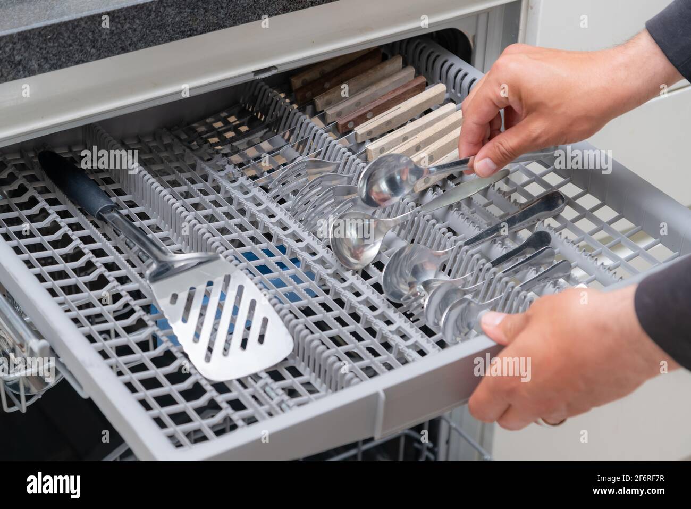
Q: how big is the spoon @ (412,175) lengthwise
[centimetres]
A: 18.6 centimetres.
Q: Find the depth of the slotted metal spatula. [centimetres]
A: 103.2 centimetres.
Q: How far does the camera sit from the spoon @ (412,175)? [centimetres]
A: 113.3 centimetres.
